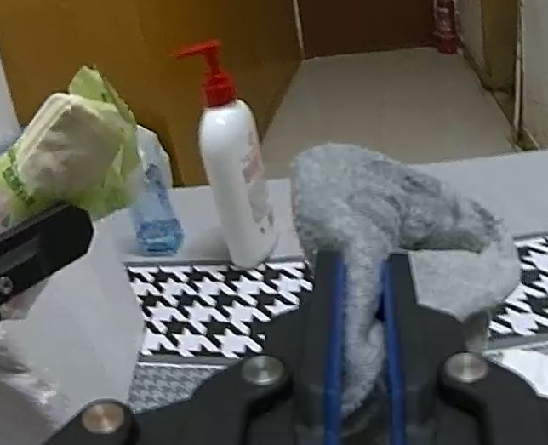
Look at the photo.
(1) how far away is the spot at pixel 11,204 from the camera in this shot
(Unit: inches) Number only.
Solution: 6.0
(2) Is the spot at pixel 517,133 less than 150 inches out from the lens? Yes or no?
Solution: Yes.
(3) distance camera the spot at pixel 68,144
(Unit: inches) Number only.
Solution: 6.0
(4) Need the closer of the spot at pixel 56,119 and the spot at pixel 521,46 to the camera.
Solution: spot at pixel 56,119
